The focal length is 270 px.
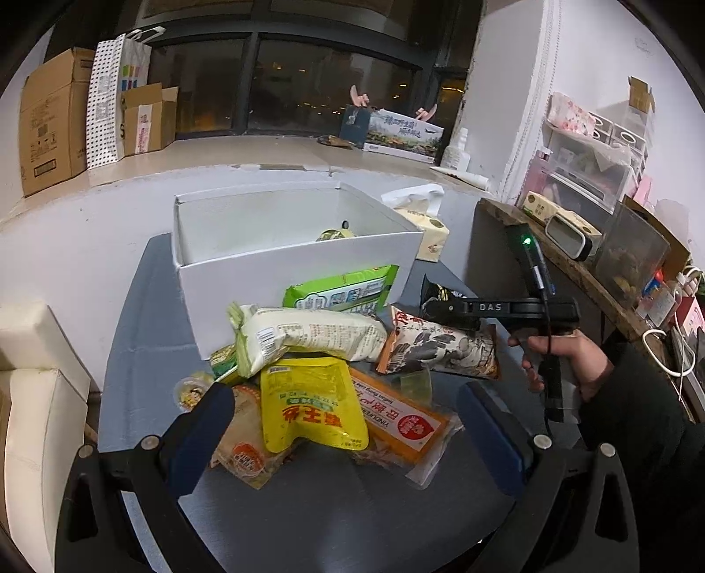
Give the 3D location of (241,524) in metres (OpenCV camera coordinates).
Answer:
(-0.084, 0.174, 0.150)

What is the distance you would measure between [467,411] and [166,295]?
38.3 cm

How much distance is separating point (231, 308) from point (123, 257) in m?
0.429

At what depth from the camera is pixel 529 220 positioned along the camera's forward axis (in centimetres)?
64.5

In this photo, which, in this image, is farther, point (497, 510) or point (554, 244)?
point (554, 244)

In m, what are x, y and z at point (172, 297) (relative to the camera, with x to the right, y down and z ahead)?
(-0.244, -0.011, 0.321)

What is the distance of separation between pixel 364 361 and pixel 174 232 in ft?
0.816

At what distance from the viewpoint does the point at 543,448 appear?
58 millimetres

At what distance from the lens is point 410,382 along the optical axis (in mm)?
269

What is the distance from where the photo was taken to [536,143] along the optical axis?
1.969ft

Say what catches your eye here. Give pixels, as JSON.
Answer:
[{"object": "window", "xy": [309, 84]}]

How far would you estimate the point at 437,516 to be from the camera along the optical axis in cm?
17.9

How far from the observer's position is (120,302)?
1.576 feet

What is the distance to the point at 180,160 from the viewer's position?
0.448 meters

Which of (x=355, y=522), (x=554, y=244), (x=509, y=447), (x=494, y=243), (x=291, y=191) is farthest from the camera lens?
(x=494, y=243)

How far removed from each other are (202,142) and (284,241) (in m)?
0.562

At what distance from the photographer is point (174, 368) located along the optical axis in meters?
0.244

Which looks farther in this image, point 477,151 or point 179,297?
point 477,151
